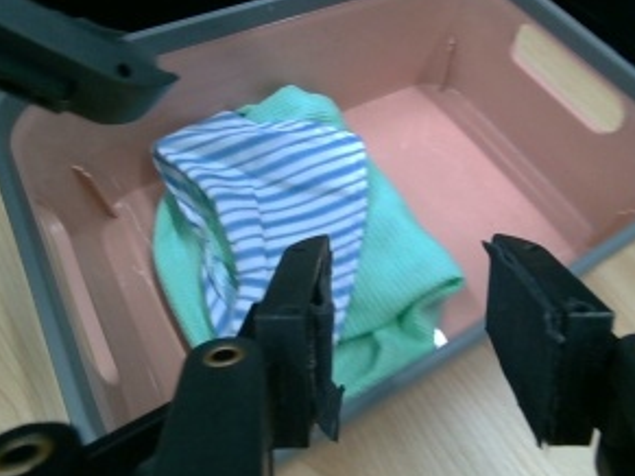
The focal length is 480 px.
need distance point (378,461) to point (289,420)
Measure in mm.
155 mm
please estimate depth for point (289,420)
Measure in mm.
75 mm
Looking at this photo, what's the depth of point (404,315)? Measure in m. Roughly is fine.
0.22 m
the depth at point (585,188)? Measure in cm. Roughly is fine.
26 cm
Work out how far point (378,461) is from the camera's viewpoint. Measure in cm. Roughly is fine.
21 cm
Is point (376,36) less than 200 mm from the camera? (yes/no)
No
